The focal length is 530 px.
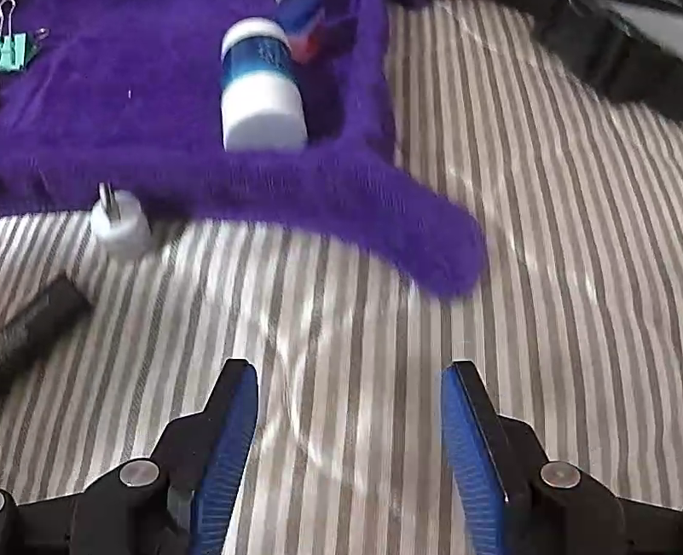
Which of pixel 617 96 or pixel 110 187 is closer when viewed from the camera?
pixel 110 187

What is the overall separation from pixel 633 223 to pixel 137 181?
0.701 ft

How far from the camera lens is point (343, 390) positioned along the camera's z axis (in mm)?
180

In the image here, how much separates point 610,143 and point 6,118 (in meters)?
0.352

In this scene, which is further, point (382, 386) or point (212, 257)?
point (212, 257)

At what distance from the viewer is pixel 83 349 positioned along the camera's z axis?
0.635 feet

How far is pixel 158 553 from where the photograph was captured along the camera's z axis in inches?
2.58

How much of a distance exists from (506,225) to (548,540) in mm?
162

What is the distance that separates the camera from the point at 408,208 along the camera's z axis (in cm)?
18.5

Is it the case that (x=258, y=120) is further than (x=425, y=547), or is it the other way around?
(x=258, y=120)

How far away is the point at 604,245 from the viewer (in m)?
0.203

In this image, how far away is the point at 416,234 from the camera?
0.187 meters

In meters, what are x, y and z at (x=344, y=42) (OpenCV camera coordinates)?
(0.002, -0.135, 0.280)

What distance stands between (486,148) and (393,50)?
92 mm

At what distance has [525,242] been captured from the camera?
0.208 meters

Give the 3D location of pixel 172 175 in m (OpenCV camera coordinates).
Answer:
(-0.066, -0.039, 0.196)

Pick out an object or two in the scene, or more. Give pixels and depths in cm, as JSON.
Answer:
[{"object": "striped bedding", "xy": [638, 301], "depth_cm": 18.9}, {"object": "bottle", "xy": [260, 83], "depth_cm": 21.1}]

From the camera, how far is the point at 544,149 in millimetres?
235
